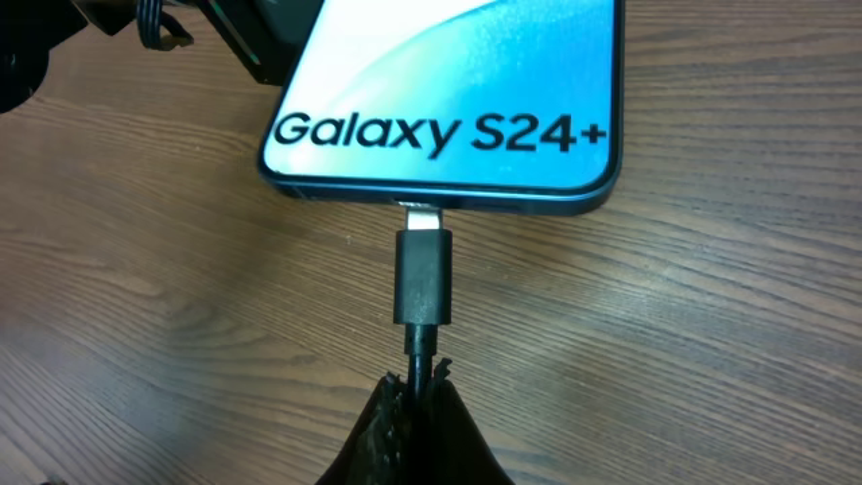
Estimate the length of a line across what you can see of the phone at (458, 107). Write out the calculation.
Real span ≈ 7.3 cm
Opposite edges: (278, 107), (621, 107)
Apparent span = 621 − 278 = 343 px
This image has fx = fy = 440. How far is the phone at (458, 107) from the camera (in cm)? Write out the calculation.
Distance = focal length × real span / apparent span = 440 × 7.3 / 343 = 9.4 cm
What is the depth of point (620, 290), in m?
0.265
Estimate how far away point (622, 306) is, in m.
0.262
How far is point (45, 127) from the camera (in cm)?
55.2
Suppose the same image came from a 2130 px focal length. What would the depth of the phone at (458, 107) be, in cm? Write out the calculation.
Distance = focal length × real span / apparent span = 2130 × 7.3 / 343 = 45.3 cm
